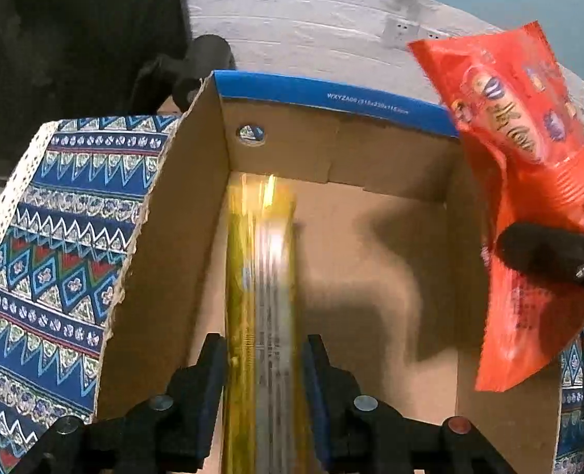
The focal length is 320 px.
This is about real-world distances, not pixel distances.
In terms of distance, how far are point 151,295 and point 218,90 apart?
152 millimetres

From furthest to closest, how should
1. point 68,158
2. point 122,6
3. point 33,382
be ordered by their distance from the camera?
1. point 122,6
2. point 68,158
3. point 33,382

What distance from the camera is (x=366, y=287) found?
0.814ft

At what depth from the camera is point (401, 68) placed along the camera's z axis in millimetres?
739

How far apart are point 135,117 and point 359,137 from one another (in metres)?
0.243

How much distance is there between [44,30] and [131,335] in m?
0.462

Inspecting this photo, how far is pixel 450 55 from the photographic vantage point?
7.8 cm

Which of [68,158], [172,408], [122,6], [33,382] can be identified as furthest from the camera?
[122,6]

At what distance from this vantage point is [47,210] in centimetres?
25.9

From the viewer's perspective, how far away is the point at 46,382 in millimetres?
187

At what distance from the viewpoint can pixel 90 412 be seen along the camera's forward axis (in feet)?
0.603

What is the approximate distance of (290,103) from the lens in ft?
0.711

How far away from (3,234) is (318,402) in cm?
35.4

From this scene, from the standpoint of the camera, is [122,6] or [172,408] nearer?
[172,408]

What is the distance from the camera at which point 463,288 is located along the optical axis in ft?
0.769

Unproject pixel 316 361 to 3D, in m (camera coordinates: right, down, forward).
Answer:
(0.008, 0.040, 0.097)

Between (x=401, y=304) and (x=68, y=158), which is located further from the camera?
(x=68, y=158)

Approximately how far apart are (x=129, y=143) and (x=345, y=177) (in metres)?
0.224

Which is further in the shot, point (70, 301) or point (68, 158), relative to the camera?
point (68, 158)

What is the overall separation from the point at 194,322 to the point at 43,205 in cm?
21.9

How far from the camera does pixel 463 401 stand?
197mm

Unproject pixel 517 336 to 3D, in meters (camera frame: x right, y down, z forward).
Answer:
(0.090, 0.037, 0.098)

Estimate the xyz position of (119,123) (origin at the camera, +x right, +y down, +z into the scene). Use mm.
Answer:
(-190, -132, 304)
